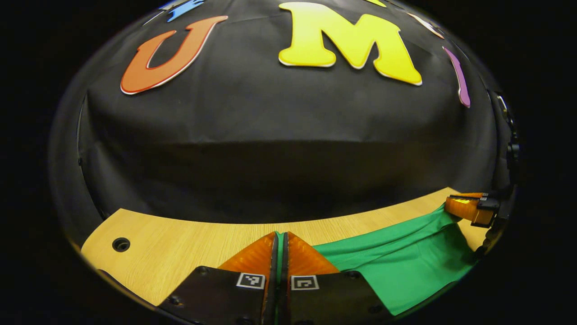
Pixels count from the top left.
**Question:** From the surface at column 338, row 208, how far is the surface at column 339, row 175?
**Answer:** 10.8cm

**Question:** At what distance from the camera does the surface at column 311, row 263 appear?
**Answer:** 7.5cm

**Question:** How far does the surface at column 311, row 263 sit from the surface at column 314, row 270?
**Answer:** 0.7cm

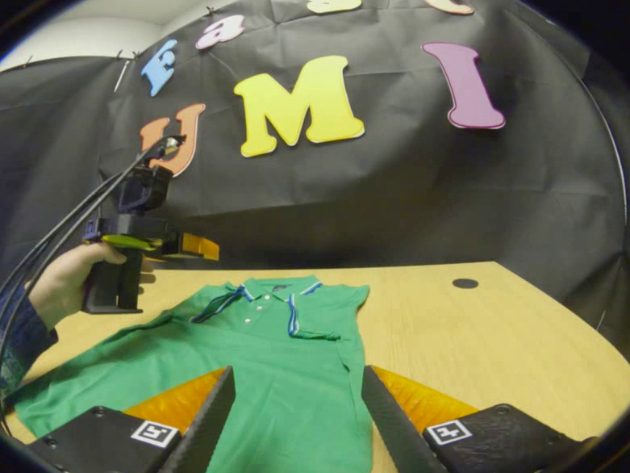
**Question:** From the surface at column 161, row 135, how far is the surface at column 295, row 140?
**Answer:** 54.7cm

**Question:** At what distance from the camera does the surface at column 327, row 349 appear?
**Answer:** 29.2cm

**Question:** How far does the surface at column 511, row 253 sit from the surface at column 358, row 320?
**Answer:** 46.9cm

